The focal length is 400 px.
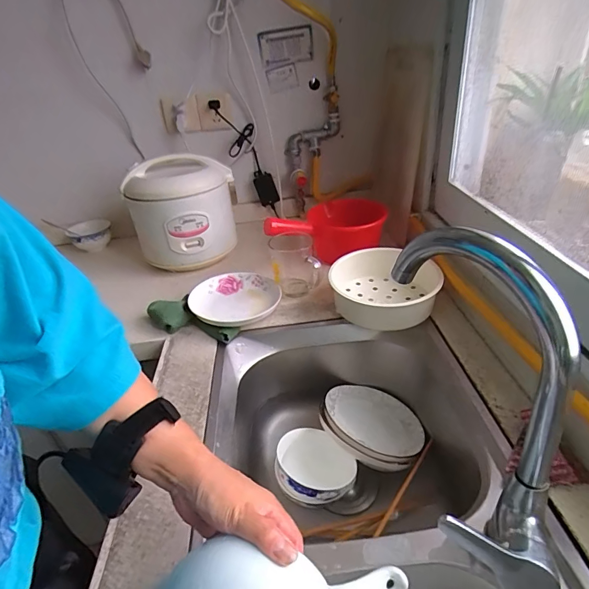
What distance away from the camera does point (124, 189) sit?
2.756ft

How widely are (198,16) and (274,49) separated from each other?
191mm

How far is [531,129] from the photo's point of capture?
0.691 meters

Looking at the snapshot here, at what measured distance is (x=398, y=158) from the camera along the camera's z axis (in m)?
1.330

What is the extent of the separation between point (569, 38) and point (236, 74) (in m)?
0.684

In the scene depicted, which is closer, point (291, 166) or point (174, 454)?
point (174, 454)

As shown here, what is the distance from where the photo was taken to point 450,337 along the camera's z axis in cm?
64.9

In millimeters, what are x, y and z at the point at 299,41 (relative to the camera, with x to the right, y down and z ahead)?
(13, -592, 925)

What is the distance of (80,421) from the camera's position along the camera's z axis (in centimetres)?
33.3

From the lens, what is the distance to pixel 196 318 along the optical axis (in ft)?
2.368

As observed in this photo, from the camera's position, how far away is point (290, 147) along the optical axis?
1.015 meters

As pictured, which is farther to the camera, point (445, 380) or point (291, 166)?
point (291, 166)

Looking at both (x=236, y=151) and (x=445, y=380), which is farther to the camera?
(x=236, y=151)

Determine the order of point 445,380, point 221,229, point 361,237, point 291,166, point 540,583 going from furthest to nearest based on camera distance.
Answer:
point 291,166 > point 221,229 > point 361,237 > point 445,380 > point 540,583

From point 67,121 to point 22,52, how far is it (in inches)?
6.10

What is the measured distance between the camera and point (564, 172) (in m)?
0.645

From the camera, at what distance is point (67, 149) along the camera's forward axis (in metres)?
0.983

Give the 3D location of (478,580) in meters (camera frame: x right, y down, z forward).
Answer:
(0.179, 0.279, 0.385)

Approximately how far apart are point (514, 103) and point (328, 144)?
0.466 meters

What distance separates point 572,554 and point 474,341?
30.7cm

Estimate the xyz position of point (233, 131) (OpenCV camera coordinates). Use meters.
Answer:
(-0.154, -0.413, 1.000)

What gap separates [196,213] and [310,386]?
1.412 ft

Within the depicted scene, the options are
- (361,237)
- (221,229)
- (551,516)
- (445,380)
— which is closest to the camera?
(551,516)
